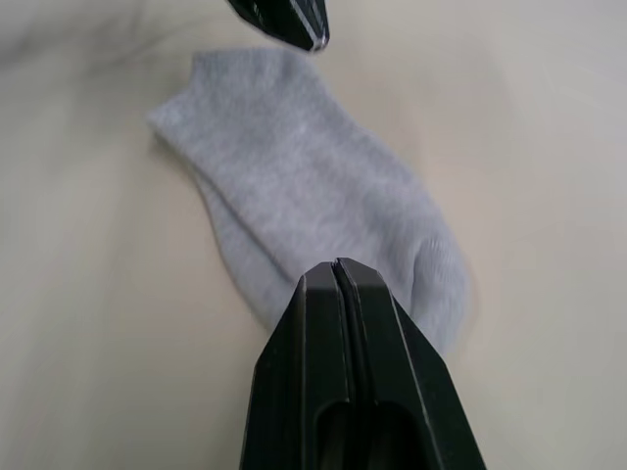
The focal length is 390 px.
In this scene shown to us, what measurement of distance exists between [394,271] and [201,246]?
0.076m

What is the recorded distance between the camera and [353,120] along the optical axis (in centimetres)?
18.4

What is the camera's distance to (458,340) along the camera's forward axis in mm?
117

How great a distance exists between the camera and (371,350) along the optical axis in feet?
0.199

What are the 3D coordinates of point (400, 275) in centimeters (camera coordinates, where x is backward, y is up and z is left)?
(-13.2, -1.4, -3.2)

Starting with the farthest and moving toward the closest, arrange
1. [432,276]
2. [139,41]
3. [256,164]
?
[139,41] → [256,164] → [432,276]

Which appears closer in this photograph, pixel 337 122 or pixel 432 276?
pixel 432 276

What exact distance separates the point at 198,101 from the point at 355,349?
0.612 ft

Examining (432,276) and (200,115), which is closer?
(432,276)

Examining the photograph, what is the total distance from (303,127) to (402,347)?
145 millimetres

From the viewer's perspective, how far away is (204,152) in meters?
0.183

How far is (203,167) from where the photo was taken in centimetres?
17.7

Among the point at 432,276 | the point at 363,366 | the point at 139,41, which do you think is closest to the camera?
the point at 363,366

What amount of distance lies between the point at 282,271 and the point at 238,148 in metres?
0.073

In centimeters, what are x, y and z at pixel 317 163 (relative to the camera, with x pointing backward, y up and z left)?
(-17.5, 3.3, -0.5)

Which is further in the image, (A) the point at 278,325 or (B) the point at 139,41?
(B) the point at 139,41

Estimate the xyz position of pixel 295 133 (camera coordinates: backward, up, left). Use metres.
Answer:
(-0.187, 0.049, 0.006)

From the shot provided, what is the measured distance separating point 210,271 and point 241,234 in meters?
0.020

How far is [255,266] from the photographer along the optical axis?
5.73 inches

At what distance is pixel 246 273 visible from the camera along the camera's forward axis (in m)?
0.144

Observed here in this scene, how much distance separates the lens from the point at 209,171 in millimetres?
175

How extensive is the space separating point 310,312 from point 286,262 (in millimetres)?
77

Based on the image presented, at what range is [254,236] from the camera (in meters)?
0.154
